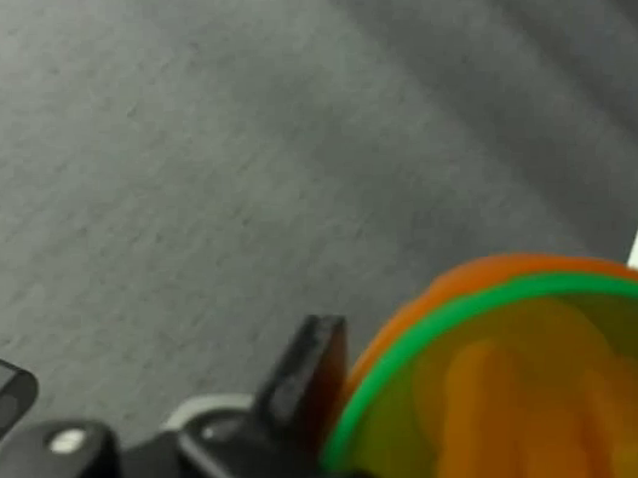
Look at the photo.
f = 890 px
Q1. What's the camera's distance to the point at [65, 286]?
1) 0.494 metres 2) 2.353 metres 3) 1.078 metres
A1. 3

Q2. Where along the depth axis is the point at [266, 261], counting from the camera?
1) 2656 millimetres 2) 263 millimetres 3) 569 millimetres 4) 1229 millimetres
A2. 4

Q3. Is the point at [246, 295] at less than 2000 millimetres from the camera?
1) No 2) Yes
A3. 2

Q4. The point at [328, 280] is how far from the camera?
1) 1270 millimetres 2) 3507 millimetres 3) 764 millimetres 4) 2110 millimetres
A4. 1

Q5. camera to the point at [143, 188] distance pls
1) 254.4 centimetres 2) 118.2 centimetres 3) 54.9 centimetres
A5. 2

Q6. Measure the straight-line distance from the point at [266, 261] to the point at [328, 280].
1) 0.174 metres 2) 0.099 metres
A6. 2

